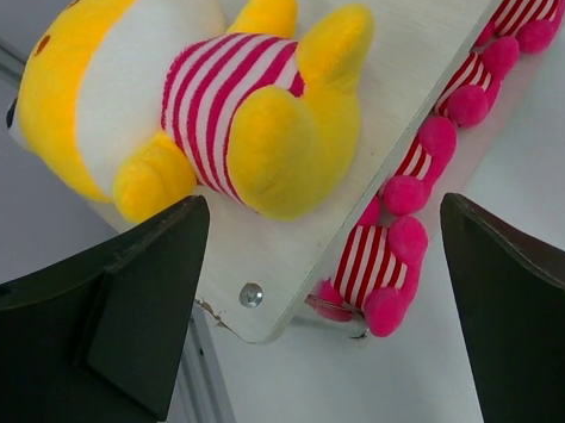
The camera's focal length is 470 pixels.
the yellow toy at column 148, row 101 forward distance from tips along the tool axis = 6.9 centimeters
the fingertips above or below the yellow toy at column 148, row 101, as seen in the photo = below
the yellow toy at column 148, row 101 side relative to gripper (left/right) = left
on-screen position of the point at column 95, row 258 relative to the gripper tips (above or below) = below
